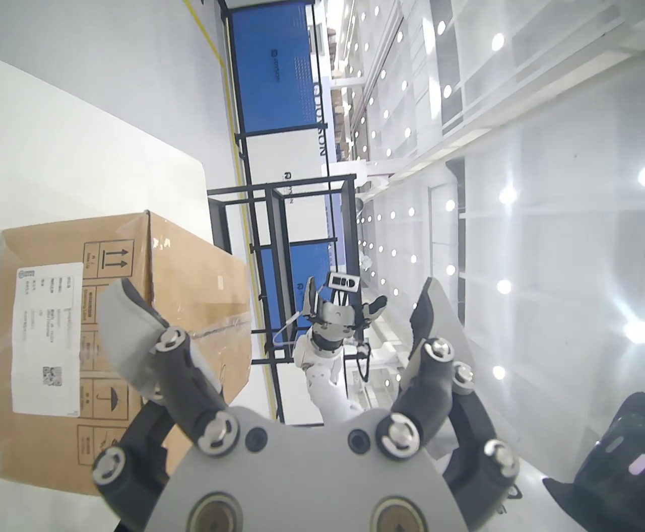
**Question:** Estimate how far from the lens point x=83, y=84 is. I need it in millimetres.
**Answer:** It's 886 millimetres away.

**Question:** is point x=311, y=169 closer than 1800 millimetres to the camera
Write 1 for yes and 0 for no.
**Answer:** 0

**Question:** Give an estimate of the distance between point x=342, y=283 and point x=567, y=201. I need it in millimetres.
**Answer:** About 4797 millimetres.

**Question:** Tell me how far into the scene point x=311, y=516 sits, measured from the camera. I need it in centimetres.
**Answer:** 4.4 centimetres or so.

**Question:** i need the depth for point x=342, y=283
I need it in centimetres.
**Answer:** Close to 47.9 centimetres.

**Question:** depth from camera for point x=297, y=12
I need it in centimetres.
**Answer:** Point x=297, y=12 sits about 269.5 centimetres away.

